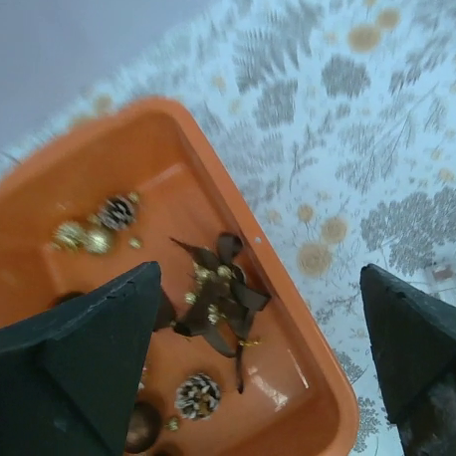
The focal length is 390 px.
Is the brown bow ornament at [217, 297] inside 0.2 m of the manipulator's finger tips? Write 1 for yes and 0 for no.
0
